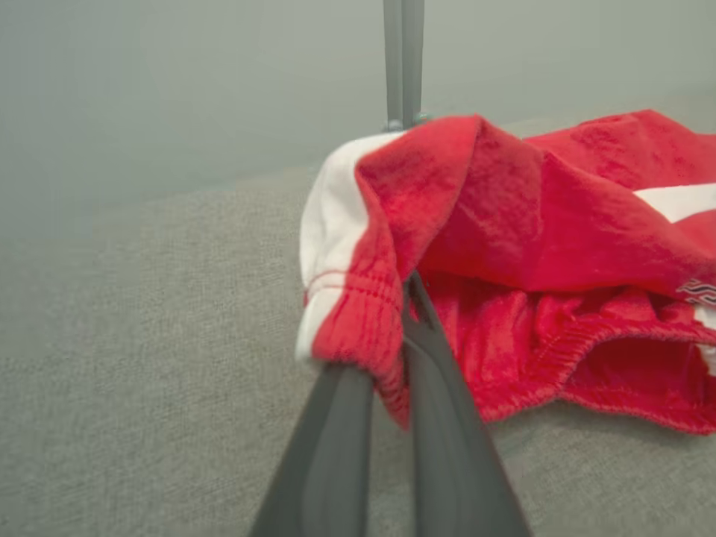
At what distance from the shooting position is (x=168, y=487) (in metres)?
0.14

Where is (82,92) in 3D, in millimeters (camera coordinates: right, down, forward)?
(-346, -221, 452)

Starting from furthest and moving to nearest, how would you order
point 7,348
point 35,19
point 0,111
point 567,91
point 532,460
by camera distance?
point 567,91
point 0,111
point 35,19
point 7,348
point 532,460

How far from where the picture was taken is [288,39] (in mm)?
492

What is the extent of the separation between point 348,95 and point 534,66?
0.38 metres

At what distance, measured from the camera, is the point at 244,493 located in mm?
135

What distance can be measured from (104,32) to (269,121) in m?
0.22

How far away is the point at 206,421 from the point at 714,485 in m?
0.20

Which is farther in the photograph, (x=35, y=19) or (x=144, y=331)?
(x=35, y=19)

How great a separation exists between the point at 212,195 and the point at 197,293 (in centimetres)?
10.4

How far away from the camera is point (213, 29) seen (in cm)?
45.6

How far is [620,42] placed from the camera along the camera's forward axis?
2.213 ft

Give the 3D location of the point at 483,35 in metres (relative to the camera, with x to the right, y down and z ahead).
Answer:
(0.213, -0.395, 0.583)

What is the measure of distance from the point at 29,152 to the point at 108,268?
40.1 cm

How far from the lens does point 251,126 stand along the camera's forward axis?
553 millimetres

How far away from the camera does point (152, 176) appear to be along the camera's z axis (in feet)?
1.80

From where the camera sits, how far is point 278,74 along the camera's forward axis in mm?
518

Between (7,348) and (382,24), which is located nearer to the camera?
(7,348)

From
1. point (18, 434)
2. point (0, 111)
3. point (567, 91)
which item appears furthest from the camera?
point (567, 91)

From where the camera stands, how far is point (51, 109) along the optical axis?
0.45m

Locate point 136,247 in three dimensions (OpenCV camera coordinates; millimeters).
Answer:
(-143, -14, 239)

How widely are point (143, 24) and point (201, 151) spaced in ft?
0.56

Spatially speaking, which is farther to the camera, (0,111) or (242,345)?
(0,111)
